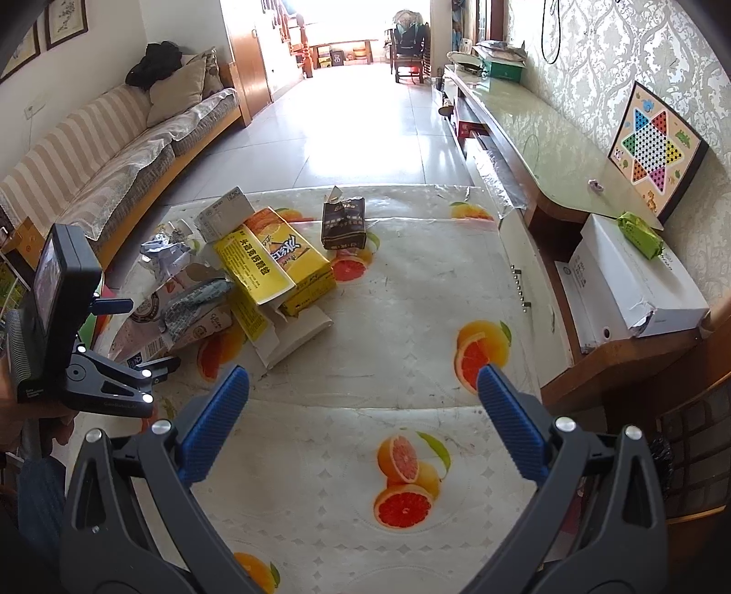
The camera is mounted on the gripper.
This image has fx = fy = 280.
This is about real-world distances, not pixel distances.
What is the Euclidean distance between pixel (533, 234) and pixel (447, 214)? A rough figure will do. Around 37 centimetres.
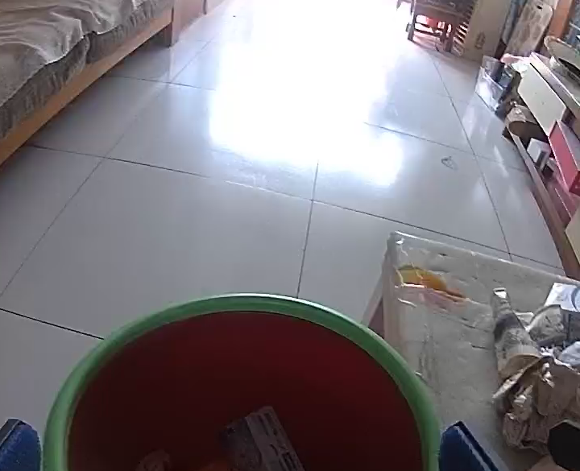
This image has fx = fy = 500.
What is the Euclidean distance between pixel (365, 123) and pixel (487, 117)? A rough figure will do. Around 78 centimetres.
